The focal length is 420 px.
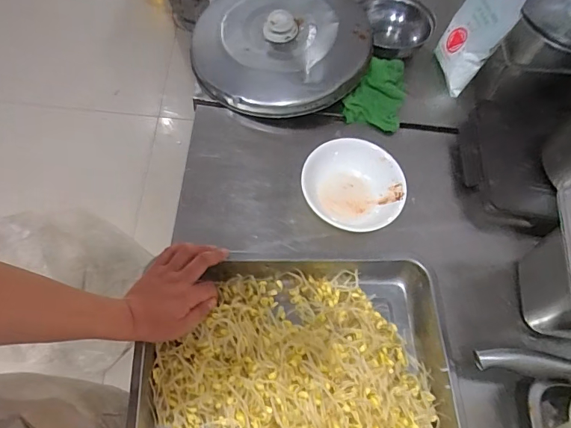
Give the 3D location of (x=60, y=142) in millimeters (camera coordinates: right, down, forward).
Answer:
(-1035, -329, 1875)

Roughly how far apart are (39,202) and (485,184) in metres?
1.910

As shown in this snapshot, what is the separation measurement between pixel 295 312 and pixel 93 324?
263mm

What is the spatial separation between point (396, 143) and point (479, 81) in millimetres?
208

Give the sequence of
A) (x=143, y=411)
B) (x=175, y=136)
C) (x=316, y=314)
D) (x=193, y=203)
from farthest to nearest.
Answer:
(x=175, y=136)
(x=193, y=203)
(x=316, y=314)
(x=143, y=411)

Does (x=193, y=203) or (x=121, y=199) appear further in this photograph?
(x=121, y=199)

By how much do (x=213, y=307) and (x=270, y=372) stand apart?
107mm

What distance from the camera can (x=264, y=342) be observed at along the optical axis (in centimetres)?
53.0

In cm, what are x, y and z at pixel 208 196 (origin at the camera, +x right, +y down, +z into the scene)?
(-12.0, -2.7, 65.1)

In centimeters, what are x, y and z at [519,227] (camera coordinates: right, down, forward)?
(36.7, 2.3, 70.5)

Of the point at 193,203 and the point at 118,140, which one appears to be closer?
the point at 193,203

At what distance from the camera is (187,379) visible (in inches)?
19.39

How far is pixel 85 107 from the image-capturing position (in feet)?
5.872

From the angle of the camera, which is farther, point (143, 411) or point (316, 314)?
point (316, 314)

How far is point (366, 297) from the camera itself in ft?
1.945

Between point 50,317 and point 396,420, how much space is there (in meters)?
0.401

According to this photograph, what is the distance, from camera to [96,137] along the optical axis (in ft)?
6.001

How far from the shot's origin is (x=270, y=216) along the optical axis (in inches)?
25.36

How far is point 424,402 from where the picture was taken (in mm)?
525

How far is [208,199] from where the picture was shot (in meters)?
0.649

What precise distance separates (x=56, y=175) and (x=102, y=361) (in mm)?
1033

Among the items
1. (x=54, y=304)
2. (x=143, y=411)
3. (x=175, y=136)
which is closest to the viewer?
(x=54, y=304)

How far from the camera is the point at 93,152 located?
1854 mm
